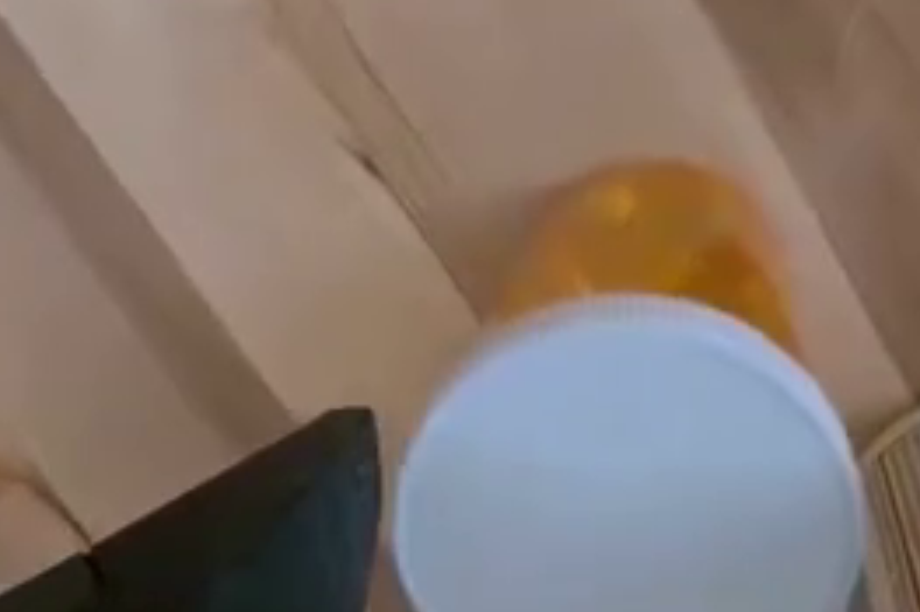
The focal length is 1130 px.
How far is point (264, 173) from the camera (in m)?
0.17
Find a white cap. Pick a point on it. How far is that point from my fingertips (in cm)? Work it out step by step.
Where the fingertips would meet: at (725, 450), depth ≈ 10.9 cm
White cap: at (631, 536), depth ≈ 10.2 cm
Ahead = object depth - fingertip depth = 10.2 - 10.9 = -0.7 cm
Right of the fingertips ≈ -0.9 cm
Down from the fingertips ≈ 0.7 cm
Straight-line distance = sqrt(ahead^2 + right^2 + down^2) = sqrt((-0.7)^2 + (-0.9)^2 + 0.7^2) = 1.3 cm
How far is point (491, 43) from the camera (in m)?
0.16
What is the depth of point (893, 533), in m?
0.15
